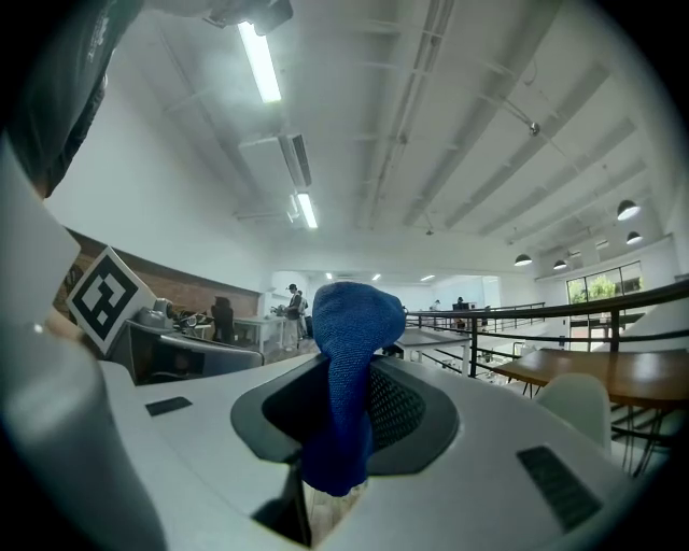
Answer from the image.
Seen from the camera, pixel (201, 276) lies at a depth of 2.23 m.
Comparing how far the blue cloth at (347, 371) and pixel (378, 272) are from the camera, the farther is pixel (378, 272).
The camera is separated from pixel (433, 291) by 4.61 m.
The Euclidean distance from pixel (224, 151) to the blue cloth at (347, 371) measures 3.12 m.
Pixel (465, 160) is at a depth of 2.25 m.
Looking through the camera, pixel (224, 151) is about 1.75 m away.
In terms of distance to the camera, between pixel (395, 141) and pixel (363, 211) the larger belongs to pixel (363, 211).
